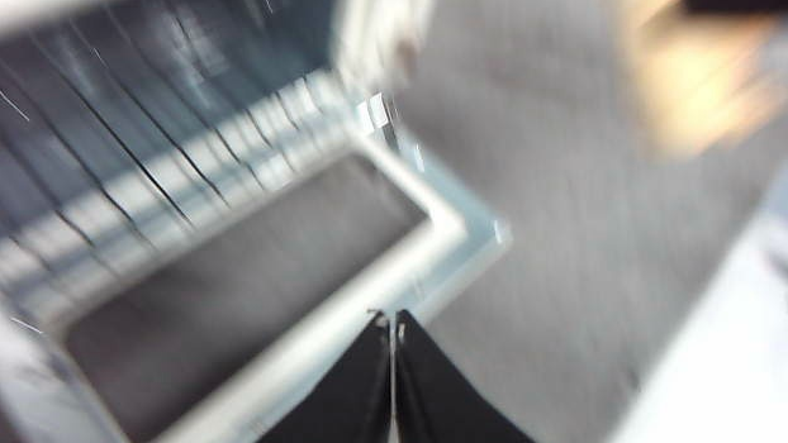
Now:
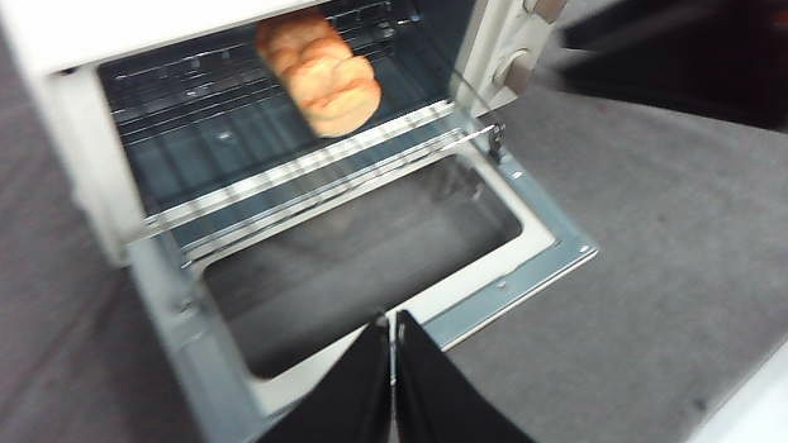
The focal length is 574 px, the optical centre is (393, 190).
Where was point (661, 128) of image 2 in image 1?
[560, 93]
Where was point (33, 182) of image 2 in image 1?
out of view
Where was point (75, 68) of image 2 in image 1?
out of view
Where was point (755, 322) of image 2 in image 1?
[674, 280]
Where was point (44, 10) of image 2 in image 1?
out of view
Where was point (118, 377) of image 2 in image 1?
out of view
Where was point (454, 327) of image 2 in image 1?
hidden
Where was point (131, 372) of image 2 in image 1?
out of view
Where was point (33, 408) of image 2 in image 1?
out of view
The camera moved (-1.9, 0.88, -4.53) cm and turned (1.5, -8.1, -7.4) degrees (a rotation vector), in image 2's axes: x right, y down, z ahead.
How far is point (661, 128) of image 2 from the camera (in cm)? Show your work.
In image 1: (560, 93)
Lens distortion: small
With the camera's turn undone = (560, 93) rotated by (-1.5, 8.1, 7.4) degrees = (662, 132)
Parallax in y = 132 - 128 = 4 px, too small to triangulate
Estimated depth ~ 58.4 cm
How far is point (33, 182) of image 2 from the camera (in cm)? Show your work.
In image 1: out of view, so can't triangulate
Estimated depth ~ 43.1 cm
